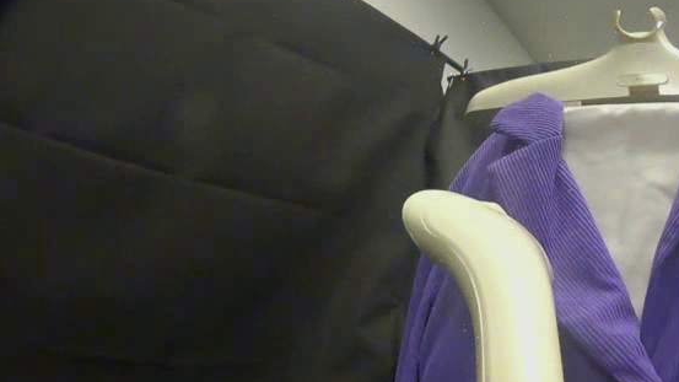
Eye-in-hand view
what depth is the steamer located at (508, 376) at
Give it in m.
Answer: 0.102
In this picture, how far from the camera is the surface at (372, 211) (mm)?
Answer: 937
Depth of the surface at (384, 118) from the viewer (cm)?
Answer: 103.3
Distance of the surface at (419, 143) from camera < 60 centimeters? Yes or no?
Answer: no
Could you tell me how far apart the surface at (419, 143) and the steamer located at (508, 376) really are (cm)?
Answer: 103.2
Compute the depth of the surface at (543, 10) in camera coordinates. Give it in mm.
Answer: 2362
